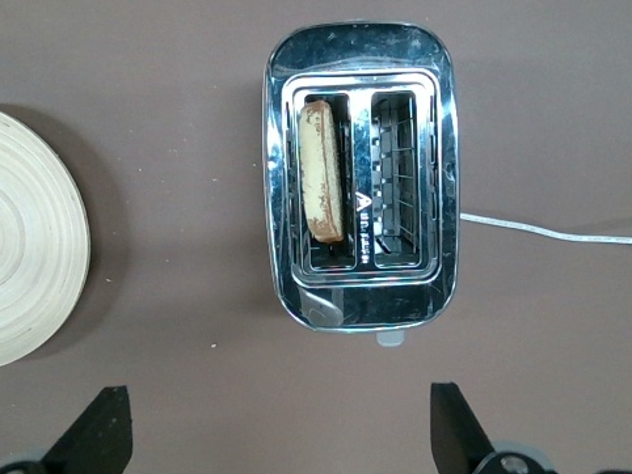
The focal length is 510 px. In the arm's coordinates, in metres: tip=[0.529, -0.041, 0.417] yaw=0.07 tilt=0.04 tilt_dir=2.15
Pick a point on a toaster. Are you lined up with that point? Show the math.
Toaster: at (362, 193)
Where the gripper would land: (304, 257)
Offset right in the picture ~ 0.046 m
Offset up in the picture ~ 0.052 m
Picture right, in the arm's axes = (cos(yaw), sin(yaw)) = (cos(0.07), sin(0.07)) = (0.998, 0.070)
Picture up, in the arm's axes = (-sin(yaw), cos(yaw)) = (-0.070, 0.998)
Move = offset right * picture right + offset up * picture up = 0.046 * (0.998, 0.070) + 0.052 * (-0.070, 0.998) = (0.042, 0.055) m
New position = tip + move = (0.529, -0.041) + (0.042, 0.055) = (0.571, 0.014) m
Length of the move = sqrt(0.042**2 + 0.055**2) = 0.069 m
Lined up (within 0.02 m)? 0.069 >= 0.02, so no
